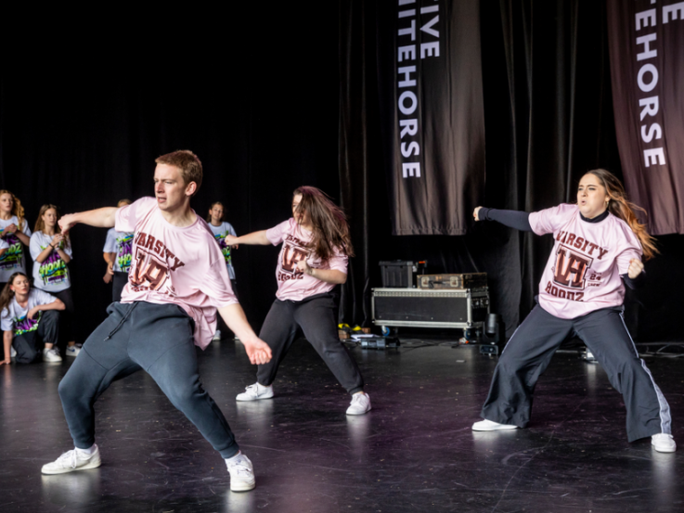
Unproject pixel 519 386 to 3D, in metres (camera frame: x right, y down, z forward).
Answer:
(1.01, 0.74, 4.39)

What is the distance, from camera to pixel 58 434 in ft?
15.1

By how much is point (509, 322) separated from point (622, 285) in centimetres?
531

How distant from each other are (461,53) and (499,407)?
5614 millimetres

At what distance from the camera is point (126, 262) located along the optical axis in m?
8.55

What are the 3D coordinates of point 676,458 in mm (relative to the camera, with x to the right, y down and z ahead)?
(1649, 998, 3794)

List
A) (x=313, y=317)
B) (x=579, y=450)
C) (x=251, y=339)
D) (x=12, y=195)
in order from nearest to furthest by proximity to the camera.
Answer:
(x=251, y=339) < (x=579, y=450) < (x=313, y=317) < (x=12, y=195)

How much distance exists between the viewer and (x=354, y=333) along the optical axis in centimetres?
962

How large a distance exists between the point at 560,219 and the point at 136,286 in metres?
2.34

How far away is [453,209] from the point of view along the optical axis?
912cm

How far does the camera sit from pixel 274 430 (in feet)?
15.1

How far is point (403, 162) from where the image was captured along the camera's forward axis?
9.49 metres

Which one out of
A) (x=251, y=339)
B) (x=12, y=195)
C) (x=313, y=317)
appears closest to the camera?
(x=251, y=339)

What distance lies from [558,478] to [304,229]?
2483mm

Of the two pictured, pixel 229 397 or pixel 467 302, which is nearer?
pixel 229 397

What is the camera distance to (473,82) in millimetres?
8918

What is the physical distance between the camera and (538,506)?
3.10m

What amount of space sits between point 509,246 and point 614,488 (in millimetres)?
6480

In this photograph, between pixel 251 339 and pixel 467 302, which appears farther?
pixel 467 302

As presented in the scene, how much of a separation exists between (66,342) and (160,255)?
6.04 meters

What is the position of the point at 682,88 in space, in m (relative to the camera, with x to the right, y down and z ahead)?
(3.27, -1.61, 7.37)

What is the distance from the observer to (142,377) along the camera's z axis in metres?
6.76

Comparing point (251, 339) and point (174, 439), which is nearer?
point (251, 339)
